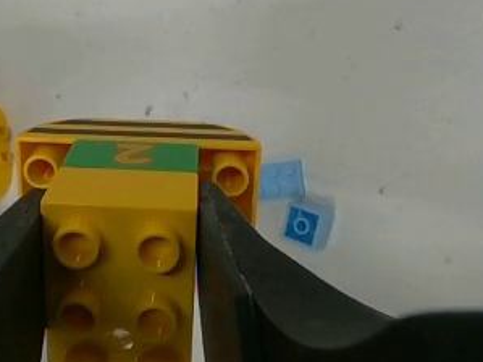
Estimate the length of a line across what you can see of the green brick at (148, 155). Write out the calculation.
Actual size ≈ 3.1 cm
Edge pixels: (70, 152), (198, 157)
Apparent size = √((198 - 70)² + (157 - 152)²) = 128 px
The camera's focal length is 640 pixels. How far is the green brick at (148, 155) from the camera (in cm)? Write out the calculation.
Depth = focal length · actual size / apparent size = 640 · 3.1 / 128 = 15.5 cm
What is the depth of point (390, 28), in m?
0.247
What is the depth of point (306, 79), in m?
0.269
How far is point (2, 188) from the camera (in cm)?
39.6
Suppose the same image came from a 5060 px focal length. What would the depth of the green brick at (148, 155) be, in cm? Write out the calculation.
Depth = focal length · actual size / apparent size = 5060 · 3.1 / 128 = 122.5 cm
